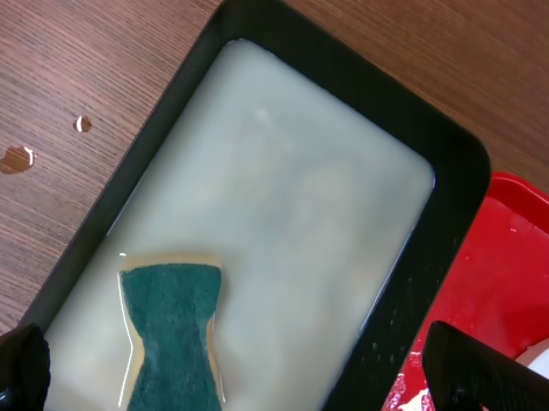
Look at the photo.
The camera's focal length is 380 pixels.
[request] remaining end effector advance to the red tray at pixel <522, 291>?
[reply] 143 millimeters
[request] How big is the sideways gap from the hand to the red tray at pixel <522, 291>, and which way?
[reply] right: 206 millimeters
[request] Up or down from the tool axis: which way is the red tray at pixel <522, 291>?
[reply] down
